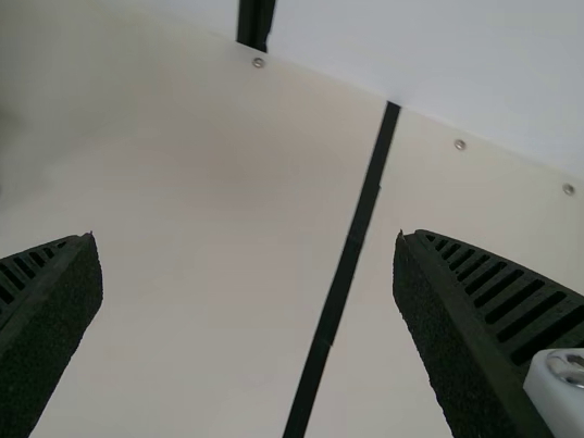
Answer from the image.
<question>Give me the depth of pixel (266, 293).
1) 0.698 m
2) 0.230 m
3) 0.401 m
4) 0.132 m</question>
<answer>3)</answer>
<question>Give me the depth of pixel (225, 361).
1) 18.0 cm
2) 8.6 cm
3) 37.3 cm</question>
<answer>3)</answer>
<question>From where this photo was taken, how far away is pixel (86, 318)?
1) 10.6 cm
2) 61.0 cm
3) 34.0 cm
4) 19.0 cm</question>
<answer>1)</answer>
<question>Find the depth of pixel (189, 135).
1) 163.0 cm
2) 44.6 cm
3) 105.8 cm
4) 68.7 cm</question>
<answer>2)</answer>
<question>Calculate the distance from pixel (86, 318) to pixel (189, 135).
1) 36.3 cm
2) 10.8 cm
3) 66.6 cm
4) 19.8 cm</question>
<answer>1)</answer>
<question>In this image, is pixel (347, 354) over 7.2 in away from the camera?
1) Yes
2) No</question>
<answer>1)</answer>
